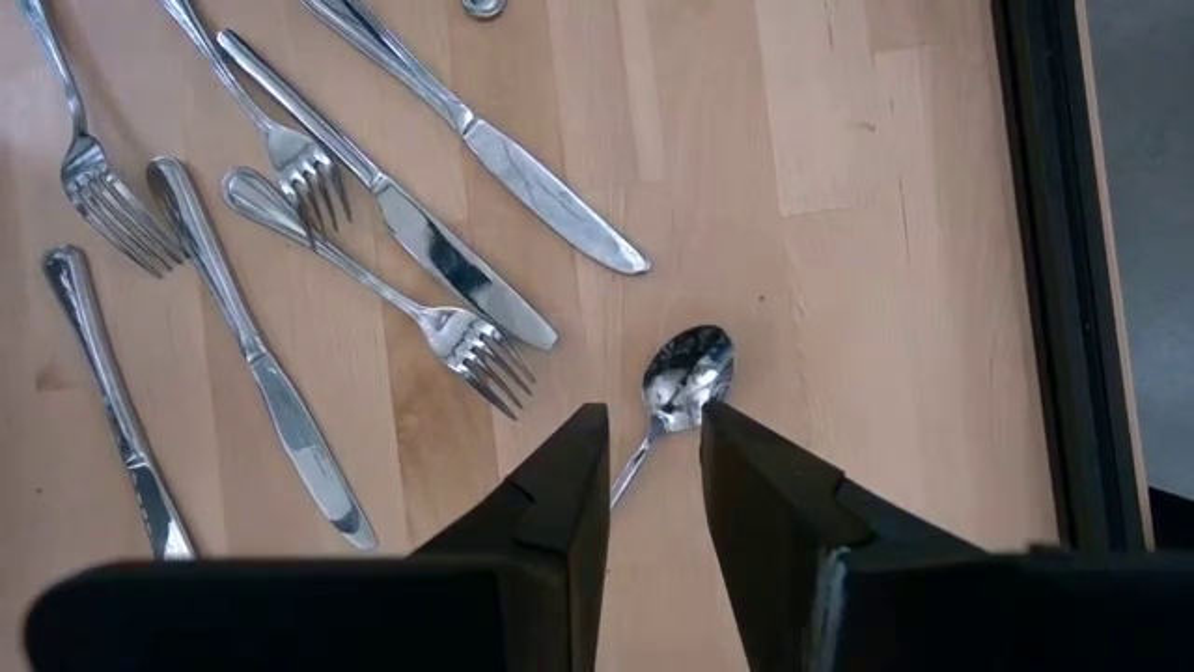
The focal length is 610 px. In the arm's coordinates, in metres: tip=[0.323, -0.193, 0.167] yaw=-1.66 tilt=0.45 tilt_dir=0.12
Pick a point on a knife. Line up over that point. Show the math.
Knife: pixel (424, 236)
Where the gripper would land: (656, 407)
Offset right in the image ≈ -0.109 m
Offset up in the image ≈ 0.080 m
Image right, in the arm's axes = (cos(yaw), sin(yaw)) = (cos(-1.66), sin(-1.66)) = (-0.089, -0.996)
Image up, in the arm's axes = (-sin(yaw), cos(yaw)) = (0.996, -0.089)
Move = offset right × image right + offset up × image up = -0.109 × (-0.089, -0.996) + 0.080 × (0.996, -0.089) = (0.089, 0.101) m
New position = tip + move = (0.323, -0.193) + (0.089, 0.101) = (0.412, -0.092) m
Length of the move = √(0.089² + 0.101²) = 0.135 m
Lined up before moving (within 0.02 m)? 0.135 ≥ 0.02, so no
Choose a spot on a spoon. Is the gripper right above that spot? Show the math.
Spoon: pixel (691, 370)
Where the gripper would land: (656, 407)
Offset right in the image ≈ 0.015 m
Offset up in the image ≈ 0.016 m
Image right, in the arm's axes = (cos(yaw), sin(yaw)) = (cos(-1.66), sin(-1.66)) = (-0.089, -0.996)
Image up, in the arm's axes = (-sin(yaw), cos(yaw)) = (0.996, -0.089)
Move = offset right × image right + offset up × image up = 0.015 × (-0.089, -0.996) + 0.016 × (0.996, -0.089) = (0.015, -0.016) m
New position = tip + move = (0.323, -0.193) + (0.015, -0.016) = (0.338, -0.209) m
Length of the move = √(0.015² + (-0.016)²) = 0.022 m
Lined up (within 0.02 m)? 0.022 ≥ 0.02, so no
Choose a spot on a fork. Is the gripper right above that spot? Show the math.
Fork: pixel (474, 351)
Where the gripper would land: (656, 407)
Offset right in the image ≈ -0.085 m
Offset up in the image ≈ 0.025 m
Image right, in the arm's axes = (cos(yaw), sin(yaw)) = (cos(-1.66), sin(-1.66)) = (-0.089, -0.996)
Image up, in the arm's axes = (-sin(yaw), cos(yaw)) = (0.996, -0.089)
Move = offset right × image right + offset up × image up = -0.085 × (-0.089, -0.996) + 0.025 × (0.996, -0.089) = (0.032, 0.082) m
New position = tip + move = (0.323, -0.193) + (0.032, 0.082) = (0.355, -0.111) m
Length of the move = √(0.032² + 0.082²) = 0.088 m
Lined up (within 0.02 m)? 0.088 ≥ 0.02, so no
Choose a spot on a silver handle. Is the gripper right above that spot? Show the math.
Silver handle: pixel (64, 264)
Where the gripper would land: (656, 407)
Offset right in the image ≈ -0.296 m
Offset up in the image ≈ 0.069 m
Image right, in the arm's axes = (cos(yaw), sin(yaw)) = (cos(-1.66), sin(-1.66)) = (-0.089, -0.996)
Image up, in the arm's axes = (-sin(yaw), cos(yaw)) = (0.996, -0.089)
Move = offset right × image right + offset up × image up = -0.296 × (-0.089, -0.996) + 0.069 × (0.996, -0.089) = (0.095, 0.289) m
New position = tip + move = (0.323, -0.193) + (0.095, 0.289) = (0.418, 0.096) m
Length of the move = √(0.095² + 0.289²) = 0.304 m
Lined up (within 0.02 m)? 0.304 ≥ 0.02, so no
